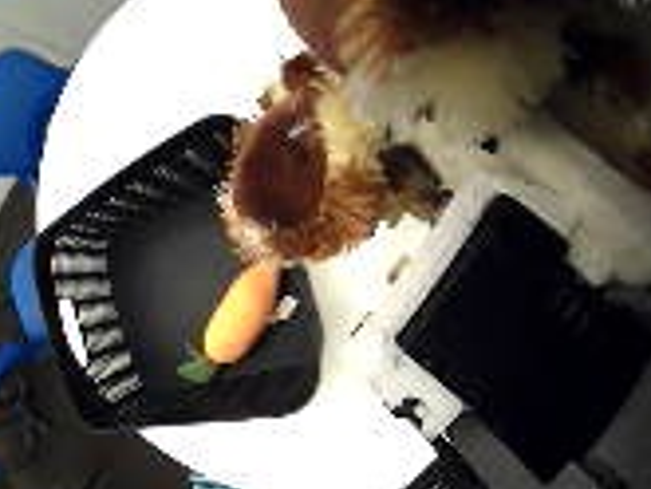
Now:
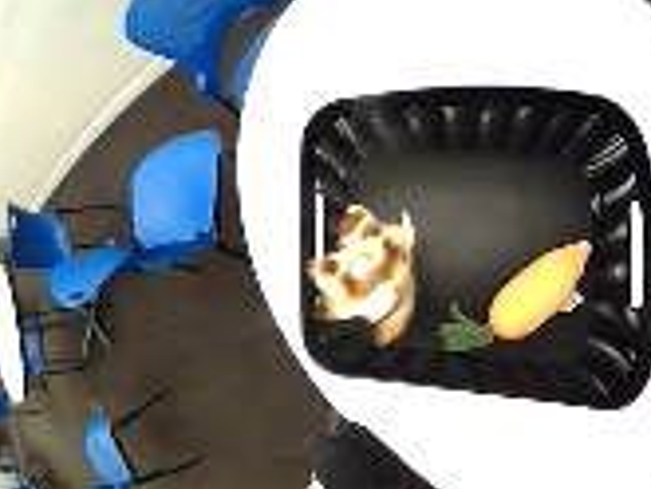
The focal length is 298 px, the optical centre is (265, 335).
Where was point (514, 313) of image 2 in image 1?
[212, 342]
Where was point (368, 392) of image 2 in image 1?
[172, 428]
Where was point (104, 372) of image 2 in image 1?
[50, 460]
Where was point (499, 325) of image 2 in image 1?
[216, 354]
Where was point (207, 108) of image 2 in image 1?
hidden
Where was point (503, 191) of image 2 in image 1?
[202, 232]
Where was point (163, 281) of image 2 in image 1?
hidden
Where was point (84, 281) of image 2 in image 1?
out of view
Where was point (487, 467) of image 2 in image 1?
[286, 467]
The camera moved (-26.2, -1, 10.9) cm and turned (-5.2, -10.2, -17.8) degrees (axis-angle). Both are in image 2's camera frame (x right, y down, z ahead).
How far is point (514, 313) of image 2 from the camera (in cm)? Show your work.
Match in image 1: (212, 342)
Lens distortion: too large to triangulate
Depth by eye ≈ 26.0 cm
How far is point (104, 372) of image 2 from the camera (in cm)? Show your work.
Match in image 1: (50, 460)
Lens distortion: too large to triangulate
Depth by eye ≈ 244.2 cm
